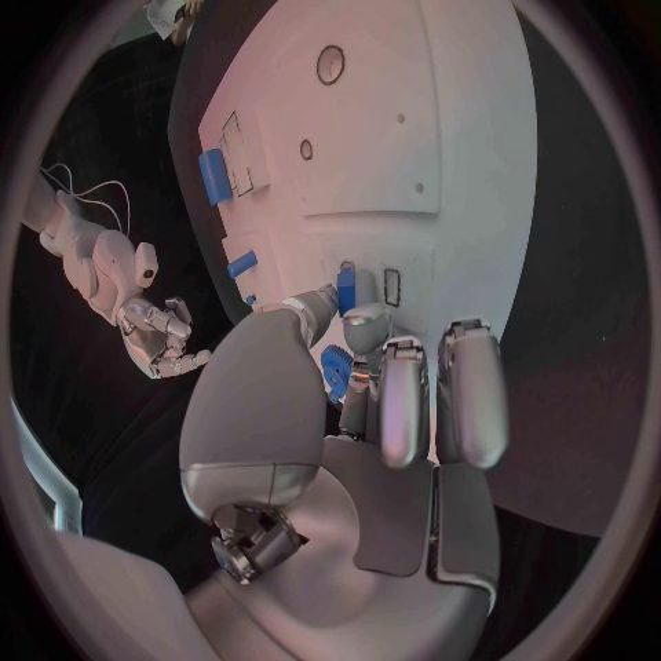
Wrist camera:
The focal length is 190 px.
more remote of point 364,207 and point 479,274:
Point 364,207
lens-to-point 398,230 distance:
0.108 meters
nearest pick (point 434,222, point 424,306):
Point 434,222
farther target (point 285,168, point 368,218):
Point 285,168
